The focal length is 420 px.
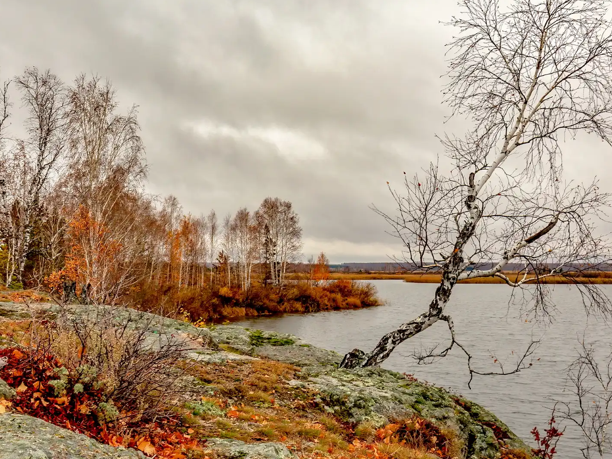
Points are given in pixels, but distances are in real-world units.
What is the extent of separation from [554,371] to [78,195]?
19.3 metres

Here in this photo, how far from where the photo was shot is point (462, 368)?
15897 millimetres

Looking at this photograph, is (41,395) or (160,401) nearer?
(41,395)

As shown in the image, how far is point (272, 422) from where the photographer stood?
576 cm

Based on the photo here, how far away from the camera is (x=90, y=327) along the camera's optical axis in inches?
191

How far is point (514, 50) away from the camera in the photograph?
8636mm

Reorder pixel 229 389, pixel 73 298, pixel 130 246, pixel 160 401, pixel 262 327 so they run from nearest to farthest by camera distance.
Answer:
pixel 160 401 < pixel 229 389 < pixel 73 298 < pixel 130 246 < pixel 262 327

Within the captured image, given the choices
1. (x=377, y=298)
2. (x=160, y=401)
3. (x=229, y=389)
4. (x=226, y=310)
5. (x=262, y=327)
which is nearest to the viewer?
(x=160, y=401)

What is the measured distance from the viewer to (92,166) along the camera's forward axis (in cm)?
1606

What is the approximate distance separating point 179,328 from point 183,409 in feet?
16.4

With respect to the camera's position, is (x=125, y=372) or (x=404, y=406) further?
(x=404, y=406)

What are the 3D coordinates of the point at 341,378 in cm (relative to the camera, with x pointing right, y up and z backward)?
(68, -297, -849)

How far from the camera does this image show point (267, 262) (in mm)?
50556

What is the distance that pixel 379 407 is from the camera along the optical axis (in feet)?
24.0

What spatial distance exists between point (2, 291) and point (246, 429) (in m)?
13.2

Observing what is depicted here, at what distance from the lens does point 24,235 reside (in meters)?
19.7

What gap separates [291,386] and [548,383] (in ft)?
36.4

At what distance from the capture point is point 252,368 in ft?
26.9

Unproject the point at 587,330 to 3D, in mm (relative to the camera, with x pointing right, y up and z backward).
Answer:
(15851, -5765, -25744)

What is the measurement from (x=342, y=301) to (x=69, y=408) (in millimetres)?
40223

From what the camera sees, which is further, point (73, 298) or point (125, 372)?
point (73, 298)

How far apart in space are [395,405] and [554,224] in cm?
462

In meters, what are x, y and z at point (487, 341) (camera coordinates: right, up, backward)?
(8.76, -5.50, -21.61)
